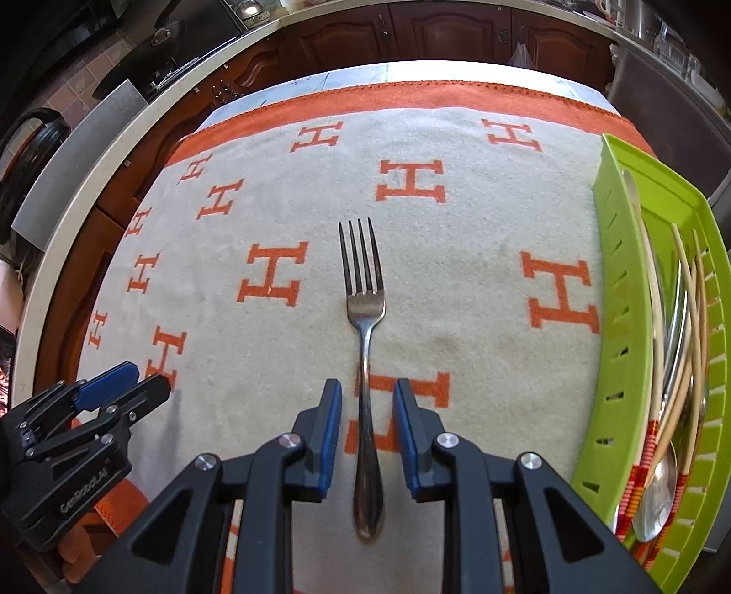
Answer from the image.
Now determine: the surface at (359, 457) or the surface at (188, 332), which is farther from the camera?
The surface at (188, 332), I'd say.
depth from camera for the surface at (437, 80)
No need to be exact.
Its depth is about 23 cm.
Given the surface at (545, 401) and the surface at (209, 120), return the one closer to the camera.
The surface at (545, 401) is the nearer one.
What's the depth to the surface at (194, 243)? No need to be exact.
21 cm from the camera.
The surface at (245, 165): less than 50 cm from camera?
Yes.
